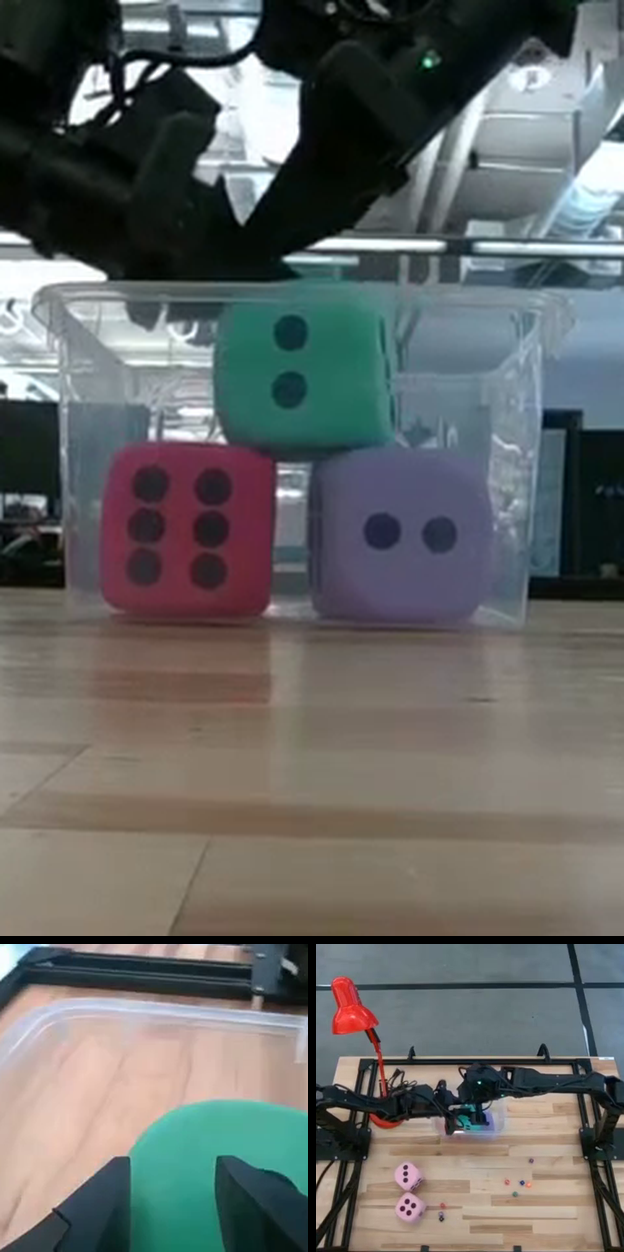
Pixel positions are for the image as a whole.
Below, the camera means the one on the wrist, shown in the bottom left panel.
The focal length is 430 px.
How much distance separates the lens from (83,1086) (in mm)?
412

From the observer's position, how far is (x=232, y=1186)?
0.303 feet

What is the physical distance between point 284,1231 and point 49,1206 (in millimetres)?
260

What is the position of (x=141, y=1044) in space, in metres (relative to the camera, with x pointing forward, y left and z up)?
(0.468, 0.014, 0.058)

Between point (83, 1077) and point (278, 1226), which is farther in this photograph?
point (83, 1077)

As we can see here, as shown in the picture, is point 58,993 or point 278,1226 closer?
point 278,1226

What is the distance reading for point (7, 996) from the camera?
54.0 cm

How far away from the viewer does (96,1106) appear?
1.276 feet

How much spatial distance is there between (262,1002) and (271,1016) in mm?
29

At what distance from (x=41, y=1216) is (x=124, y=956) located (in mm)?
435

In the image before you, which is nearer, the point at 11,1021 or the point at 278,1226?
the point at 278,1226

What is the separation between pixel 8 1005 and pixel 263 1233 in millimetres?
520

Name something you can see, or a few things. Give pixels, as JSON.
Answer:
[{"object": "green plate", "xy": [296, 1142]}]

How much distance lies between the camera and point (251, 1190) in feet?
0.276

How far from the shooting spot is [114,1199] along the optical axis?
8.0 centimetres

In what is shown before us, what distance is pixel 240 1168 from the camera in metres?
0.097

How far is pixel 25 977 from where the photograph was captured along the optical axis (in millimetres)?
581

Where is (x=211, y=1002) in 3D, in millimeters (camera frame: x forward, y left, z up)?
(541, -72, 119)
